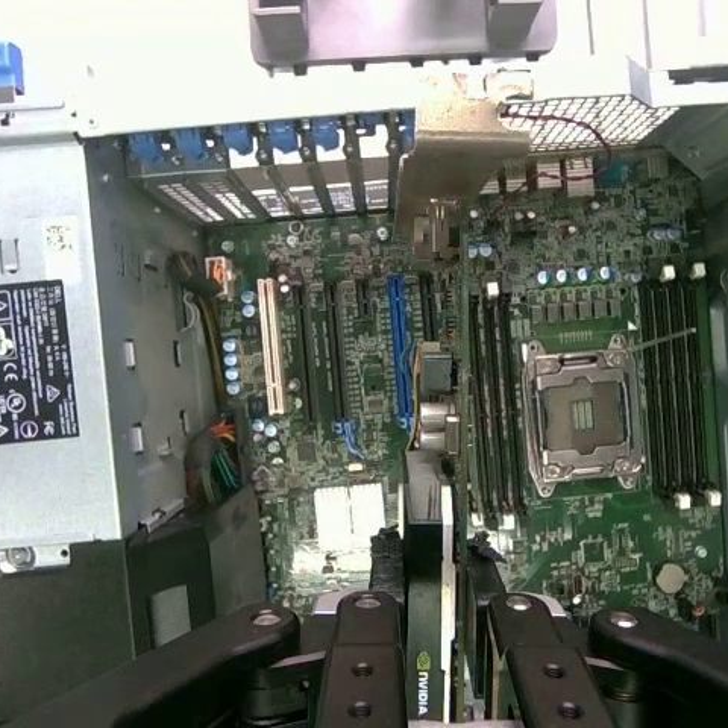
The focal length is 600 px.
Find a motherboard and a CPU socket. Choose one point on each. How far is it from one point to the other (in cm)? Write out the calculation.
Motherboard: pixel (561, 322), depth ~ 39.2 cm
CPU socket: pixel (581, 408), depth ~ 39.2 cm
Difference across the image ~ 5.8 cm
Depth difference = 39.2 - 39.2 = 0.0 cm
Total distance = sqrt(difference across the image**2 + depth difference**2) = sqrt(5.8**2 + 0.0**2) = 5.8 cm
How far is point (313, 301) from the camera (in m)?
0.387
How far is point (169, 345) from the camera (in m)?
0.319
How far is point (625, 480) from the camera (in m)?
0.395
